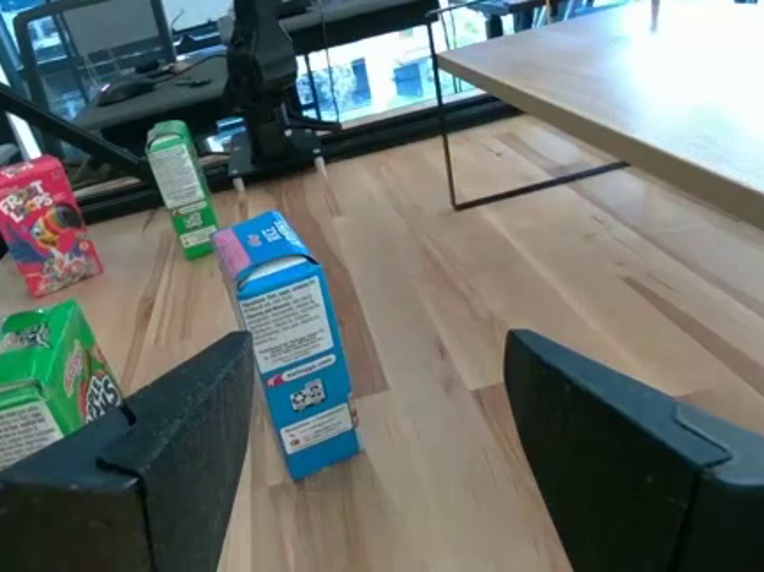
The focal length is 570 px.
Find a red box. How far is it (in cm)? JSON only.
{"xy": [25, 189], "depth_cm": 54.5}
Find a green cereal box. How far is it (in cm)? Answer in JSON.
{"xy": [170, 150], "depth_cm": 53.0}
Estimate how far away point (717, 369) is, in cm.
30.9
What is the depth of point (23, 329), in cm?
25.1
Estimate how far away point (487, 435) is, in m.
0.31
